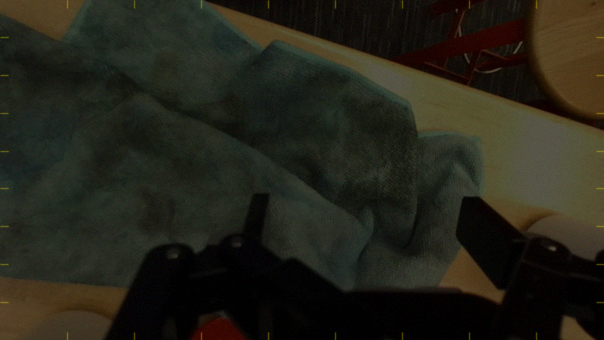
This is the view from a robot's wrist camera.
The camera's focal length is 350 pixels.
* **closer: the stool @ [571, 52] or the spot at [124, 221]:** The spot at [124, 221].
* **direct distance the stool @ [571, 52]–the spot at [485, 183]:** 515 mm.
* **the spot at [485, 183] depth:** 280 mm.
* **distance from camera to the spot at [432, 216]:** 249 mm.
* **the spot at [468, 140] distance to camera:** 265 mm.
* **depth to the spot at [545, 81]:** 618 mm.
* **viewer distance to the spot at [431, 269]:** 236 mm.
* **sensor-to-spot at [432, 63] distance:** 1134 mm.
